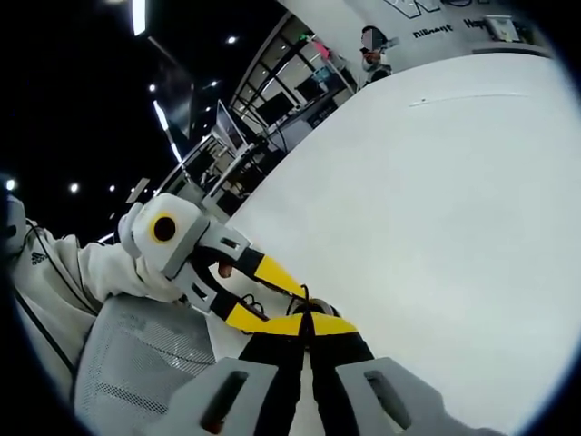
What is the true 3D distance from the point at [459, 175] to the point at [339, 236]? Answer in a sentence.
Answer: The 3D distance between the point at [459, 175] and the point at [339, 236] comes to 5.8 inches.
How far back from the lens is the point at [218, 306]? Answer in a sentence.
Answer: In this image, the depth of the point at [218, 306] is roughly 5.4 inches.
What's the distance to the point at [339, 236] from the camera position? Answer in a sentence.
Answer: Measured from the camera, the point at [339, 236] is 8.2 inches away.
